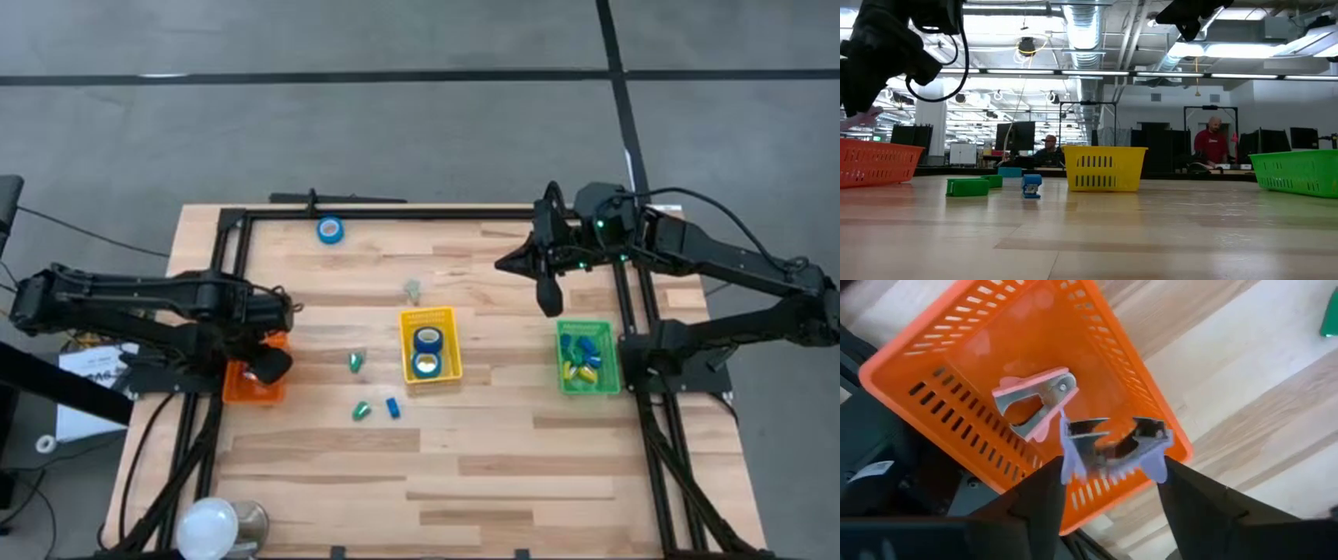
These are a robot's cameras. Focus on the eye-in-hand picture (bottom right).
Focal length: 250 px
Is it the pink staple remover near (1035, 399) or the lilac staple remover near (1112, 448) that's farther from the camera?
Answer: The pink staple remover
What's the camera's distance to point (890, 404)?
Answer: ~11.9 cm
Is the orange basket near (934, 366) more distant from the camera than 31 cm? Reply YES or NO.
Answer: NO
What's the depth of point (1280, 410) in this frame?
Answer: ~22.7 cm
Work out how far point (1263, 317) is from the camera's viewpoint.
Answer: ~18.5 cm
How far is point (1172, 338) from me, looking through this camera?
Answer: ~18.3 cm
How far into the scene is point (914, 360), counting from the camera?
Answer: ~13.1 cm
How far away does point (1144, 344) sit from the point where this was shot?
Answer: ~18.3 cm
